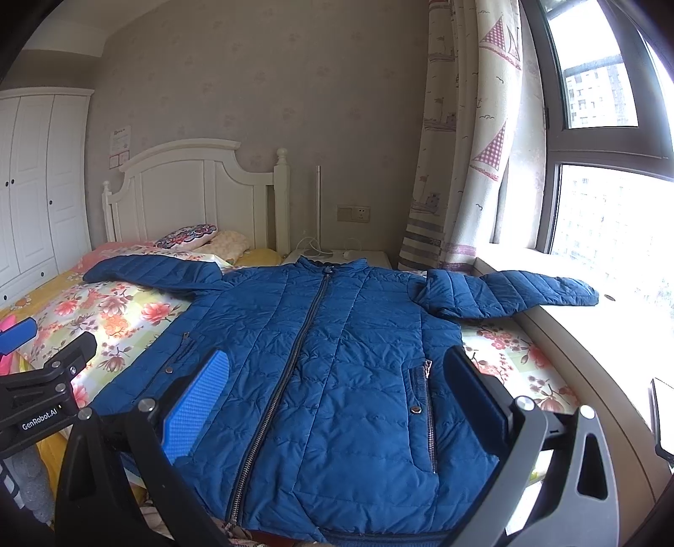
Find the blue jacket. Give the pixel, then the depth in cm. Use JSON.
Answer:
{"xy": [337, 358], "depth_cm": 35.6}

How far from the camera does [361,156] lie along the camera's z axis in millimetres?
1264

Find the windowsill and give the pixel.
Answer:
(590, 337)

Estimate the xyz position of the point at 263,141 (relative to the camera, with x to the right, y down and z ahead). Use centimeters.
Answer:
(-40.2, -75.0, 125.4)

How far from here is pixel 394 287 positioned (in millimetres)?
587

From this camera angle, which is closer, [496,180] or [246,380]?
[246,380]

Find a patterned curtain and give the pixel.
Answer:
[459,147]

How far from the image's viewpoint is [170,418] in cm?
6.2

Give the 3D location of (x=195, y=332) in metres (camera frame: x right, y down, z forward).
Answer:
(-0.247, 0.097, 0.401)

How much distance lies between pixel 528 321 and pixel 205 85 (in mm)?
1881

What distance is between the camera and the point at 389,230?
1.401 m

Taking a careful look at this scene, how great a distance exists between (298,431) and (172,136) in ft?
5.830

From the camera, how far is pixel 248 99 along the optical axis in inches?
45.81

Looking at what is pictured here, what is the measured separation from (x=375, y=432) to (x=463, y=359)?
0.188 m

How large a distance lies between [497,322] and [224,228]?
141.3 cm

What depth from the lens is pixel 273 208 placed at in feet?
4.457

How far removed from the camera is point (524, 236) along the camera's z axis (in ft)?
2.826

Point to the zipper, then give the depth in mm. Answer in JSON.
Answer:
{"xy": [293, 357], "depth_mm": 358}

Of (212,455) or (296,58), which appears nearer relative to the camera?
(212,455)

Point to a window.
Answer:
(611, 210)

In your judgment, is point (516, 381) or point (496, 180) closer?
point (516, 381)

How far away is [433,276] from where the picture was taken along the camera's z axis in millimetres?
547
